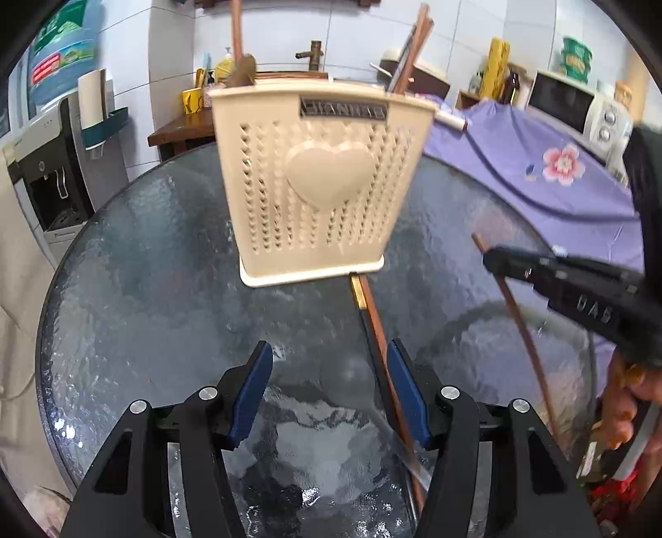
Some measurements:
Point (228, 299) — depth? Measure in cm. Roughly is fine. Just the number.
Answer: 20
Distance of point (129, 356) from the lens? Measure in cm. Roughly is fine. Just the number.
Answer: 15
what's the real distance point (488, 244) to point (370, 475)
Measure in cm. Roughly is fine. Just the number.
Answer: 32
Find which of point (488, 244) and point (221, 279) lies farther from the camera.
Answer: point (488, 244)
